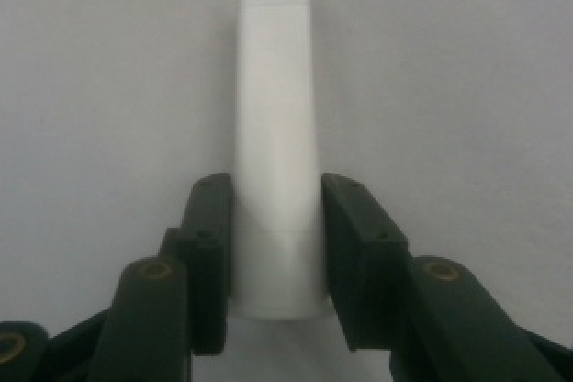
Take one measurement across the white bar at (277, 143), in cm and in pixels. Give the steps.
Physical size ≈ 1.6 cm
Edges: (235, 143), (314, 143)
Size in pixels = 314 − 235 = 79 px
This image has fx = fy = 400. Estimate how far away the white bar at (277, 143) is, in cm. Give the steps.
Depth = focal length × physical size / size in pixels = 400 × 1.6 / 79 = 8.1 cm
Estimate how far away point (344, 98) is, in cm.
12.1
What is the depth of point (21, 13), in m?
0.128
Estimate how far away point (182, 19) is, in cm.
12.6
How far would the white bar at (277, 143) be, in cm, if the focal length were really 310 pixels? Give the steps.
Depth = focal length × physical size / size in pixels = 310 × 1.6 / 79 = 6.3 cm
